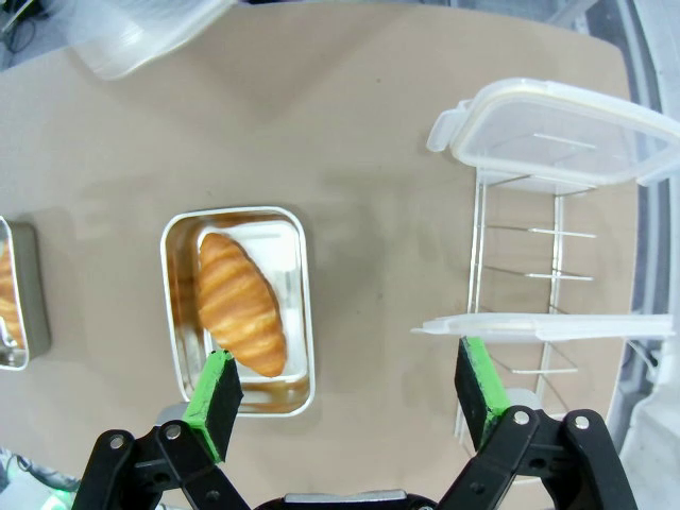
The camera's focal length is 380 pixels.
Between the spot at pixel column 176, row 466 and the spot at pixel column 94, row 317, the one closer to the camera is the spot at pixel column 176, row 466.
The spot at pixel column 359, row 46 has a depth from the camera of thirty-four centimetres.
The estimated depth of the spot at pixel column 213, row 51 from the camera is thirty-four centimetres.
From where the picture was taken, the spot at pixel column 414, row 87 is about thirty-five centimetres away.
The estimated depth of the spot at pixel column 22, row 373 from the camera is thirty-nine centimetres.
